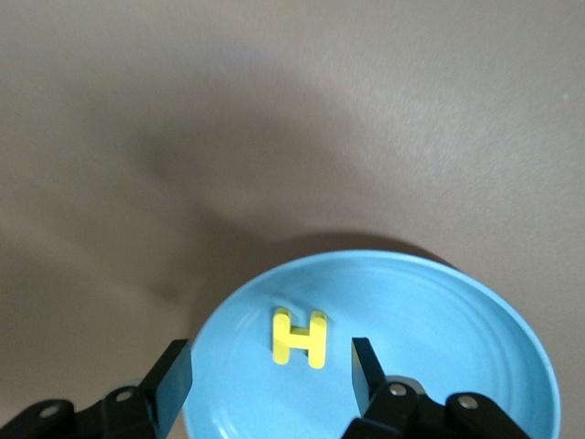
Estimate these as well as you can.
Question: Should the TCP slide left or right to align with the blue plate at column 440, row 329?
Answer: Right.

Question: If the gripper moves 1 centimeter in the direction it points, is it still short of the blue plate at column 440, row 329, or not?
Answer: Yes.

